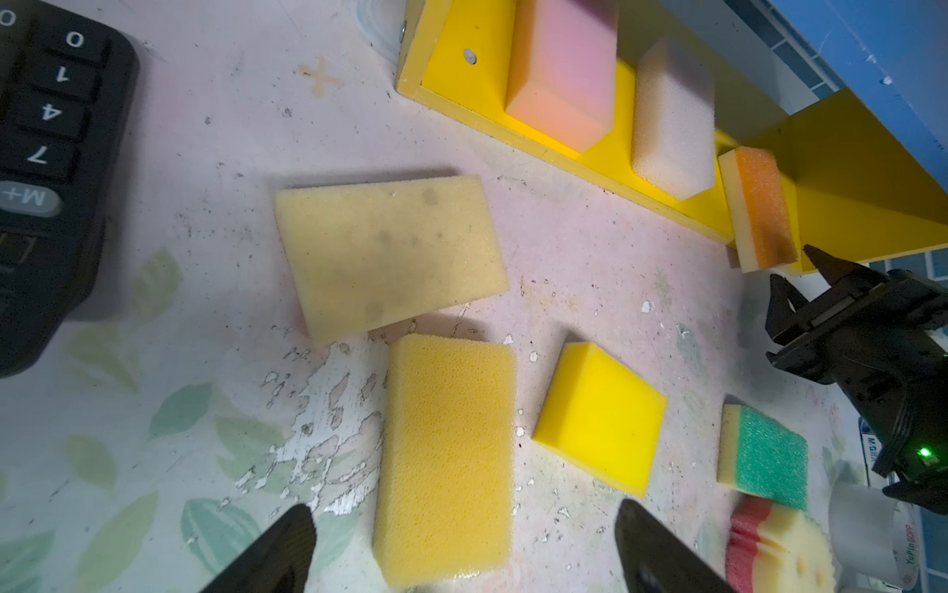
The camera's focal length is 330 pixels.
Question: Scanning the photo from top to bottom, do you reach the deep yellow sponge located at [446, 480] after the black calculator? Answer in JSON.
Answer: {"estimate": "yes"}

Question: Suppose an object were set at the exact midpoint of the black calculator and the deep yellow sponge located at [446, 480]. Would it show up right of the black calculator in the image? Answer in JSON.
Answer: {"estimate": "yes"}

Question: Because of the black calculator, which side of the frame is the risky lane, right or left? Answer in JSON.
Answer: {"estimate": "left"}

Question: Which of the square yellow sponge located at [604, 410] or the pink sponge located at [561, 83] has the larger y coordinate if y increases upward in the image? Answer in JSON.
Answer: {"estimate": "the pink sponge"}

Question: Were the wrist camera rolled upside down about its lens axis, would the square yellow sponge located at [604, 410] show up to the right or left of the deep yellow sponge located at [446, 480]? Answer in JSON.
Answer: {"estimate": "left"}

